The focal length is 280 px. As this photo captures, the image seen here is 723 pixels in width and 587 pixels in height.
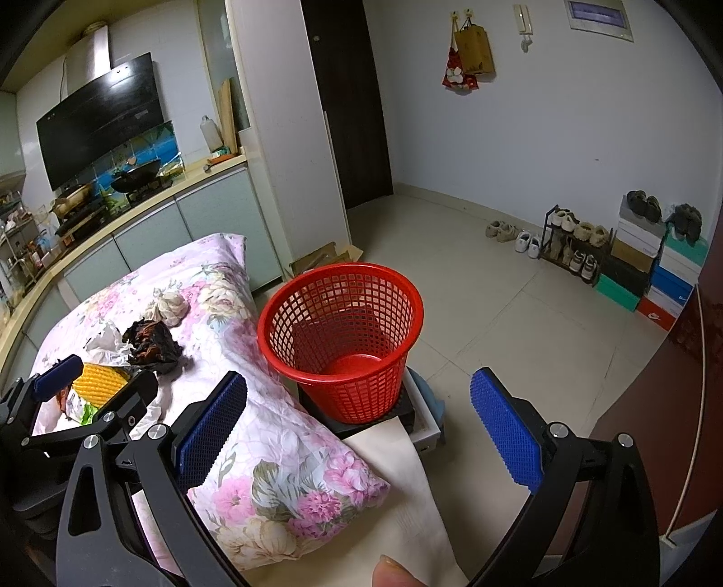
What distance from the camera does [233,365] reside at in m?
0.27

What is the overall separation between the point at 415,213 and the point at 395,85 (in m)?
1.13

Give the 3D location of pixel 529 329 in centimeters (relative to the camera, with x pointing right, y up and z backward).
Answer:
(75.8, -14.5, -106.2)

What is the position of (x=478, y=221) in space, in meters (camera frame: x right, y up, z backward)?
(0.880, 0.558, -1.865)

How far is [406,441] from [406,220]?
186.9 cm

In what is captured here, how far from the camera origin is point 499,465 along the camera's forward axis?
2.245ft

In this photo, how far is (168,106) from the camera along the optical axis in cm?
110.1

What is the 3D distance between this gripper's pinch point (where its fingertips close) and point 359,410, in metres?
0.26

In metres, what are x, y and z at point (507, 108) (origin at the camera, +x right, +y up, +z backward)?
(0.923, 1.174, -1.250)

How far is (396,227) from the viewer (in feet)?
6.37

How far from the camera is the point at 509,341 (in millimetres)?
1043

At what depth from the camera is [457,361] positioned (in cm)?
102.6

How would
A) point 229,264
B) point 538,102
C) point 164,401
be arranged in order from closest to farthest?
point 164,401
point 229,264
point 538,102

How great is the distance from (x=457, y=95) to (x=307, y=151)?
1251mm

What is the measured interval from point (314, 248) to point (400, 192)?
1.52 m

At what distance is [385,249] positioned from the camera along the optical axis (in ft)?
5.70

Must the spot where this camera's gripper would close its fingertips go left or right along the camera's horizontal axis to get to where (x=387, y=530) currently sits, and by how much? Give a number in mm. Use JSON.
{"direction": "right", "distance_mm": 28}

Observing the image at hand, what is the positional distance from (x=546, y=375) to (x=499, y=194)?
4.398ft

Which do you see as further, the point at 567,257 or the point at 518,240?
the point at 518,240

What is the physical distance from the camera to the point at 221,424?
0.08 metres

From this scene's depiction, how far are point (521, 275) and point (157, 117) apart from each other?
227.3 cm

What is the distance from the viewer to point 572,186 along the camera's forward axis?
1.19m

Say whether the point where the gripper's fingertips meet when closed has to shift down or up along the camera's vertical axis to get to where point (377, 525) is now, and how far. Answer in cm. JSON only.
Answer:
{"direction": "down", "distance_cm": 20.3}

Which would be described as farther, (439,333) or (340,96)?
(340,96)

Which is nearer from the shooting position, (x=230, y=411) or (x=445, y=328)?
(x=230, y=411)

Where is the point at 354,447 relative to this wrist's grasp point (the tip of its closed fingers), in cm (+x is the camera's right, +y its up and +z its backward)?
(-0.6, -15.0, -17.9)

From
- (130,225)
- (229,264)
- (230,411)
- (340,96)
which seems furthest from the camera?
(340,96)
